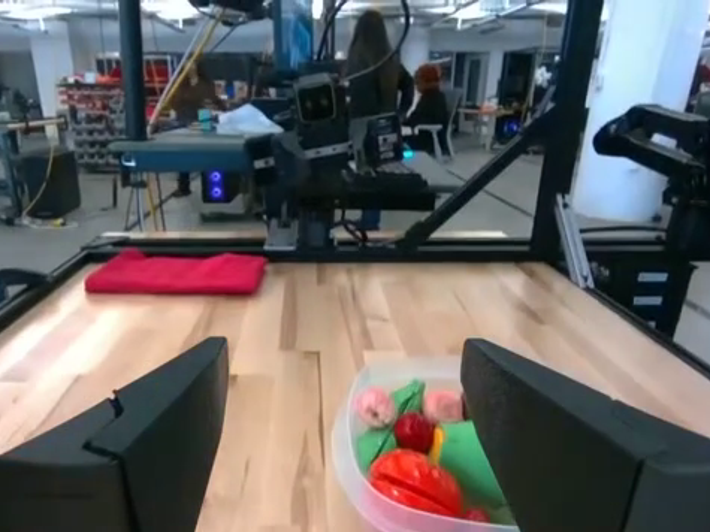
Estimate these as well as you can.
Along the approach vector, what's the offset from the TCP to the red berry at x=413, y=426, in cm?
The red berry at x=413, y=426: 18.0 centimetres.

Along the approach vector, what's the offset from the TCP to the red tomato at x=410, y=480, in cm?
The red tomato at x=410, y=480: 12.3 centimetres.

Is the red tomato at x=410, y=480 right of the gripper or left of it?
The answer is right.

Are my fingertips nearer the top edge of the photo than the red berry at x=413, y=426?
Yes.

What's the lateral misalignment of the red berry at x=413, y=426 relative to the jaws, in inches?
Something like 2.6 inches right.

